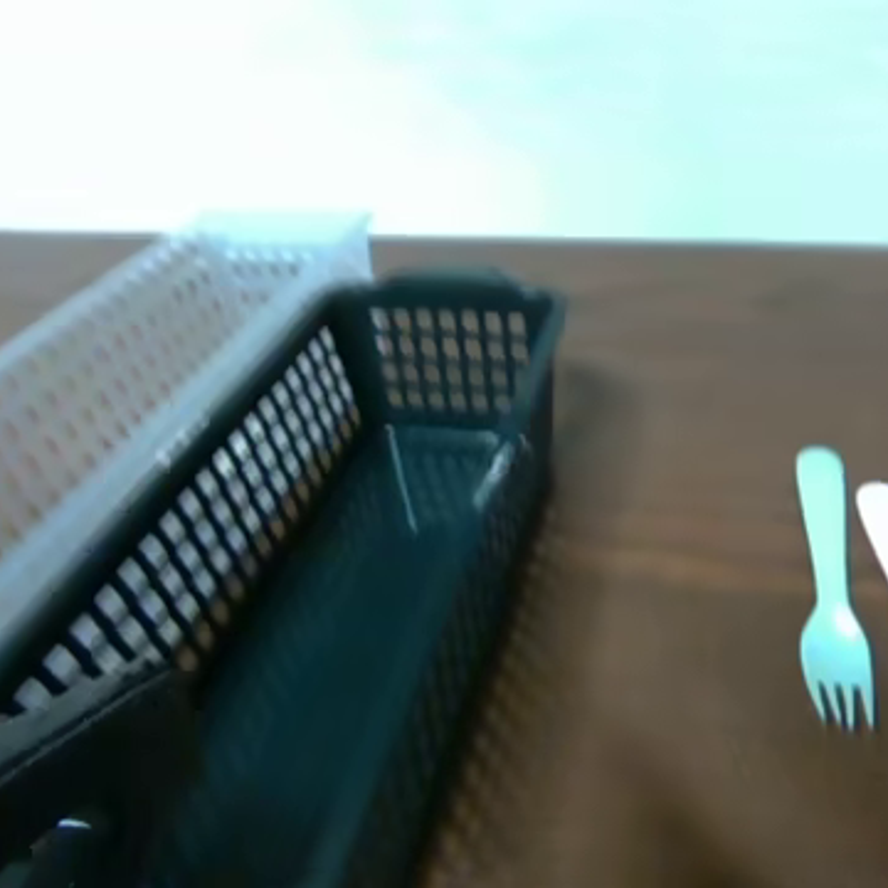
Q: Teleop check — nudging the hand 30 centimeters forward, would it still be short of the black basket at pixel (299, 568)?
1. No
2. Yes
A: 1. No
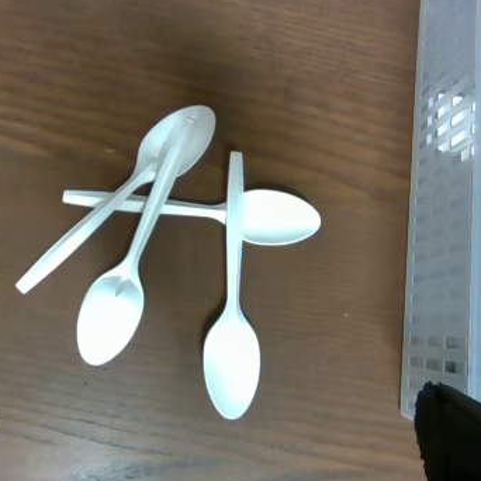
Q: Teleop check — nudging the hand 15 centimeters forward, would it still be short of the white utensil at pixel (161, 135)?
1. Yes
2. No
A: 1. Yes
